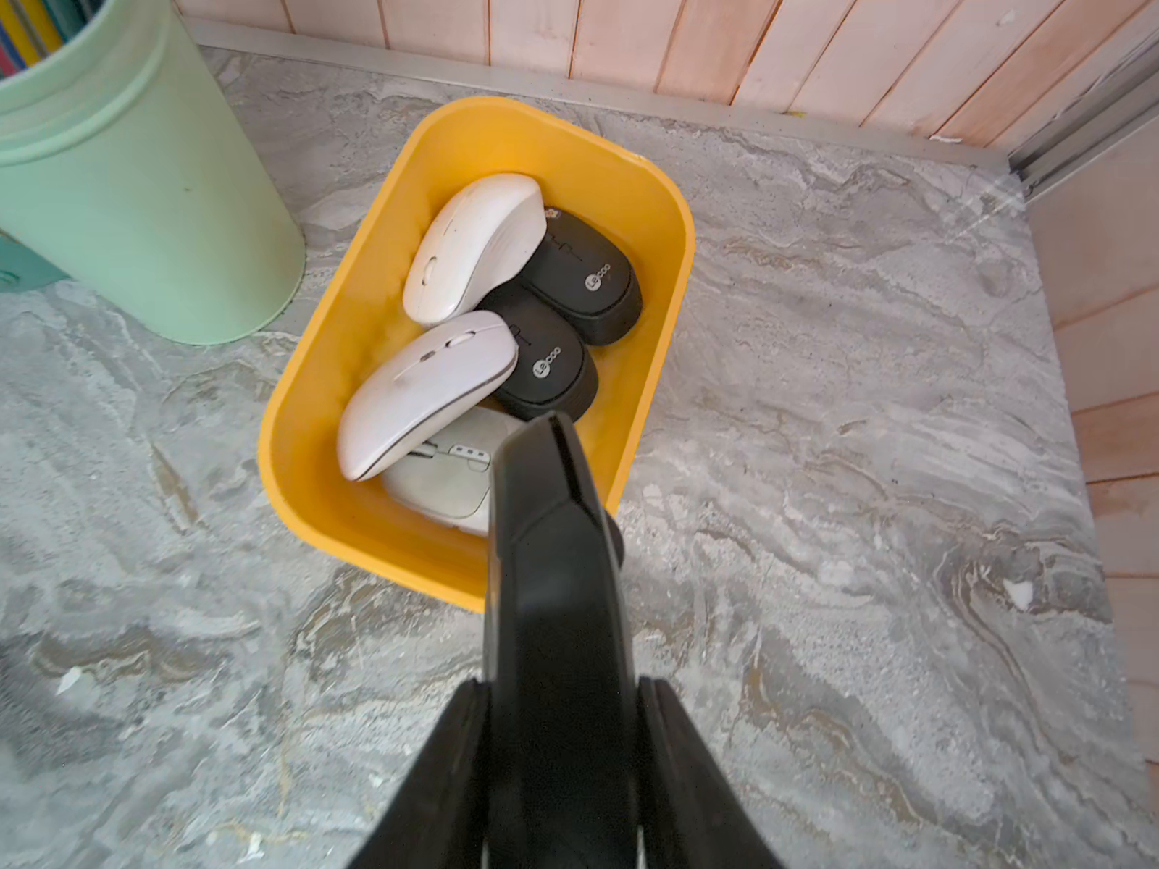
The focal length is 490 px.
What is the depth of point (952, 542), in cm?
32.7
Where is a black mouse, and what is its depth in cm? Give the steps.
Location: (578, 273)
Endpoints: (542, 240), (633, 324)
Size in the image = sqrt((633 - 542)^2 + (324 - 240)^2) = 124 px
Physical size ≈ 7.3 cm
Depth = focal length * physical size / size in the image = 490 * 7.3 / 124 = 28.8 cm
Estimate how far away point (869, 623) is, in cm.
30.5
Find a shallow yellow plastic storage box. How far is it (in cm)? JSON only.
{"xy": [482, 137], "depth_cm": 28.6}
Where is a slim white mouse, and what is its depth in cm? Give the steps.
Location: (487, 230)
Endpoints: (415, 321), (530, 177)
Size in the image = sqrt((530 - 415)^2 + (321 - 177)^2) = 184 px
Physical size ≈ 10.4 cm
Depth = focal length * physical size / size in the image = 490 * 10.4 / 184 = 27.7 cm
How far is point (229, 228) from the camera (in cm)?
23.2
